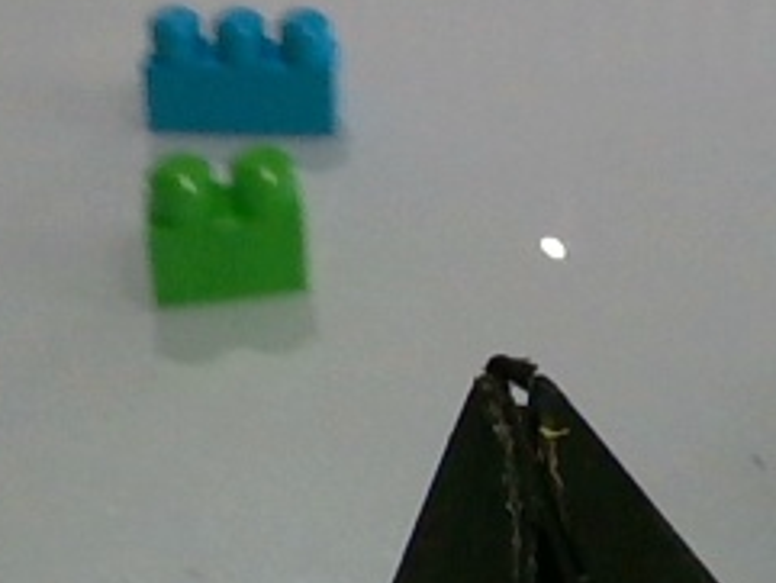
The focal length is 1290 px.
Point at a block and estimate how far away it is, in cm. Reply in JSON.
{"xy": [239, 82], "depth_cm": 61.7}
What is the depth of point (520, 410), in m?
0.092
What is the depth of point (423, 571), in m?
0.076
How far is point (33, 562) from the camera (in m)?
0.412
